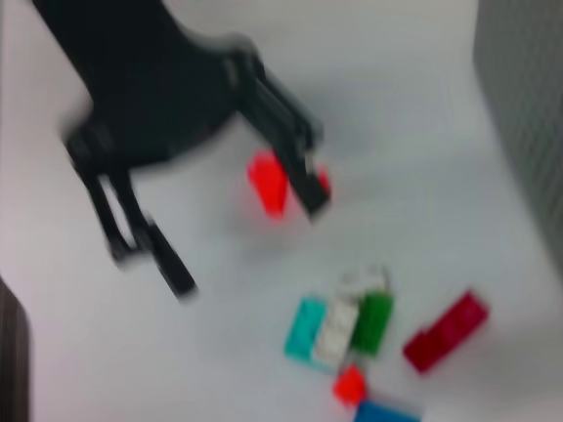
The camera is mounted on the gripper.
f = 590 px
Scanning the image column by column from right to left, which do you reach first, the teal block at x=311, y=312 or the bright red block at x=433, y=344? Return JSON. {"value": "the bright red block"}
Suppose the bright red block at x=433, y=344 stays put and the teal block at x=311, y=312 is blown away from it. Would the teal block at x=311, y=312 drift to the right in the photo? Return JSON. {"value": "no"}
